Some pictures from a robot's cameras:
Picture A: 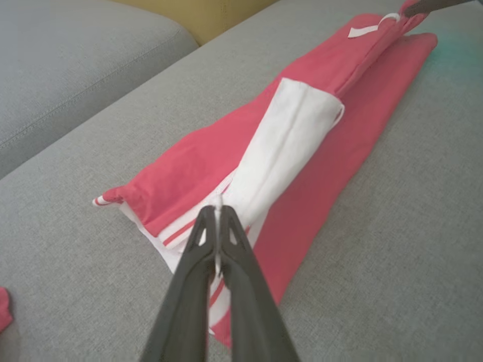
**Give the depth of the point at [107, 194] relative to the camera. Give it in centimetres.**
The depth is 17.4 centimeters.

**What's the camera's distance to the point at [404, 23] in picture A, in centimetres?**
32.4 centimeters.

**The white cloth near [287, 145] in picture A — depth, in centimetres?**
Around 13.7 centimeters.

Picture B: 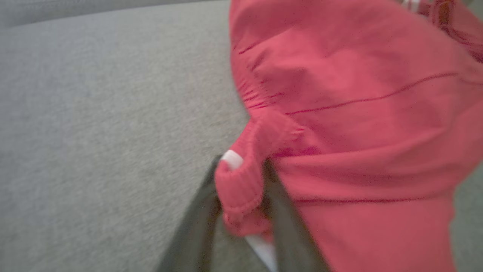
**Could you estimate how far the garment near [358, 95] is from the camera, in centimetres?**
Maybe 8.8 centimeters.

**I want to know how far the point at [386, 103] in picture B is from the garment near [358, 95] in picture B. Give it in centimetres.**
They're about 1.2 centimeters apart.

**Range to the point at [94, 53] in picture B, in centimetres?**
15.0 centimeters, roughly.

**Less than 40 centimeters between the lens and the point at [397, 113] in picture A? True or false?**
true

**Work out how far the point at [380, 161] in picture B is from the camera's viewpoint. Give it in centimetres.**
8.1 centimeters or so.

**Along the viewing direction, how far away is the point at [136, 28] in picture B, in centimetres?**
Roughly 18.3 centimeters.

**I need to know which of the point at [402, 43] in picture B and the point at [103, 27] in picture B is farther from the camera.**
The more distant is the point at [103, 27] in picture B.

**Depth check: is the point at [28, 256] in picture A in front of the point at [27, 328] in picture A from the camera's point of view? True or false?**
false

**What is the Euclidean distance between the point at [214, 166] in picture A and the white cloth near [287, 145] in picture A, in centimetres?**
It's about 8.1 centimeters.

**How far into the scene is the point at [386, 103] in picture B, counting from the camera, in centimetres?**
I'd say 8.3 centimeters.

